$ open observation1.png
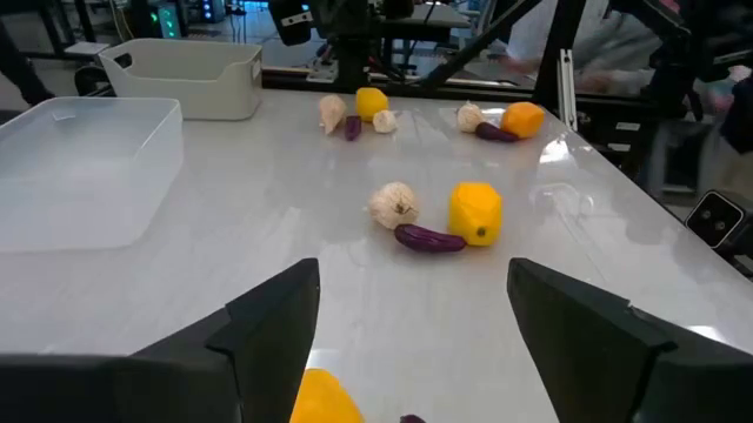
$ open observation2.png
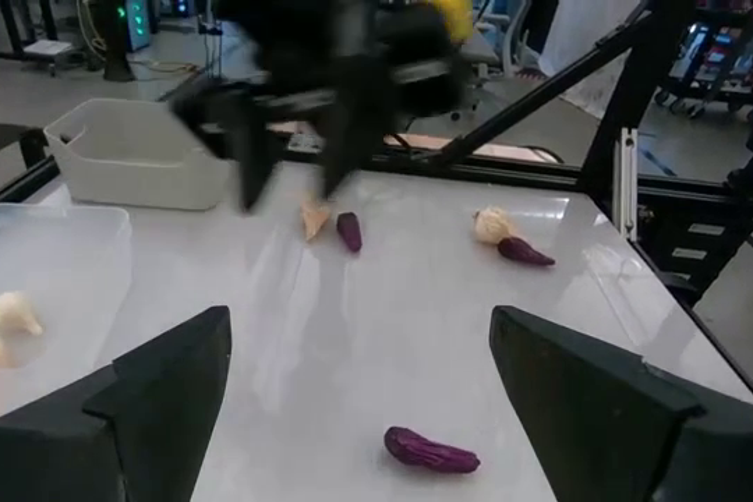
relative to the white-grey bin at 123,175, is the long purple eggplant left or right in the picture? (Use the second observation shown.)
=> right
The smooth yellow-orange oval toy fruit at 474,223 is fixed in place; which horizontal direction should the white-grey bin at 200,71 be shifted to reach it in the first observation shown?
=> right
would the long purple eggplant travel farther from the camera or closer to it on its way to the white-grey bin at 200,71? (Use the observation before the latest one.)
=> farther
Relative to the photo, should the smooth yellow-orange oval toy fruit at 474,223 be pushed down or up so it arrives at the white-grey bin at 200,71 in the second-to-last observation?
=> up
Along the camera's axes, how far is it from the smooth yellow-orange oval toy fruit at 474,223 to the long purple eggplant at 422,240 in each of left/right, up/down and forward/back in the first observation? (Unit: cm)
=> left by 4.5 centimetres; down by 1.4 centimetres; back by 0.2 centimetres
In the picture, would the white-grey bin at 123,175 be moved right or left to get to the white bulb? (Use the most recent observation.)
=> right
